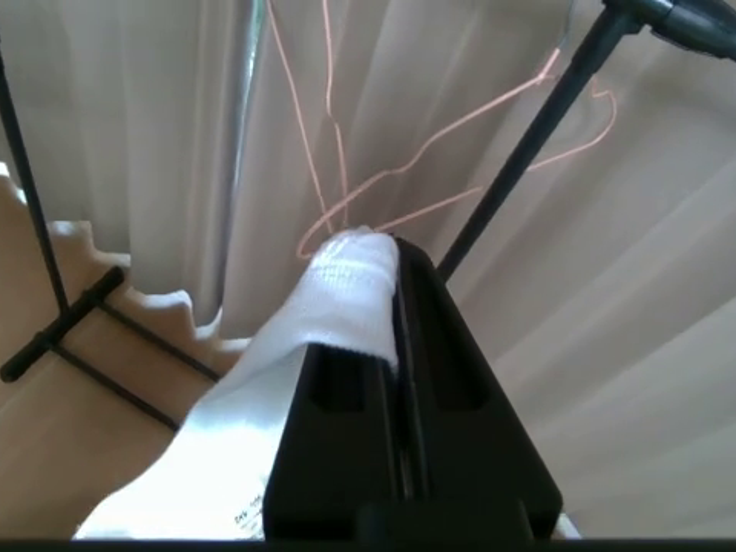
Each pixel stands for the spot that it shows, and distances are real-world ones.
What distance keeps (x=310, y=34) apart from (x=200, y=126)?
1.098ft

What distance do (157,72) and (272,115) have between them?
0.248 m

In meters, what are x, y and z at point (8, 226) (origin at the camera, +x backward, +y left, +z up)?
(-1.412, 1.064, 0.148)

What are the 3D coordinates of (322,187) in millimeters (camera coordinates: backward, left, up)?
(-884, 80, 156)

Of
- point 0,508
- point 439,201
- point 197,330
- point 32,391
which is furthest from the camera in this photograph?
point 197,330

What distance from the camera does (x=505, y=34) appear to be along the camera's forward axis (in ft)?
2.014

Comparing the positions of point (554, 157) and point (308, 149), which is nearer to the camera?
point (554, 157)

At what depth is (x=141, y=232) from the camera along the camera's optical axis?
119.6 cm

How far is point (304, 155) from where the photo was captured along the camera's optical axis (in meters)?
0.882

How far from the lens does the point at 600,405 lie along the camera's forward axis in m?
0.946

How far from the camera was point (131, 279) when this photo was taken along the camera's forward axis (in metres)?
1.345

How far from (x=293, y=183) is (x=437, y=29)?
391 mm

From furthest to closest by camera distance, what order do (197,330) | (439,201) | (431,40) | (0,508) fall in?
(197,330) → (0,508) → (439,201) → (431,40)

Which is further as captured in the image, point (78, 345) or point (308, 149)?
point (78, 345)

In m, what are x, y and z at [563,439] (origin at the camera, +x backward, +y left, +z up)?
(-1.071, -0.413, -0.346)

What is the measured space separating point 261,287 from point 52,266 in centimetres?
47.2

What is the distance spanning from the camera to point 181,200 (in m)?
1.129

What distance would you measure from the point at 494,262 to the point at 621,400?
0.341 meters

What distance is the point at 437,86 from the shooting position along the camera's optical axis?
71.2 cm

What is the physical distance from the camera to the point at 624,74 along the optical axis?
0.584 metres

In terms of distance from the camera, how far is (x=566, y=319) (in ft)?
2.783

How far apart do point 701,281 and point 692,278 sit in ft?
0.038
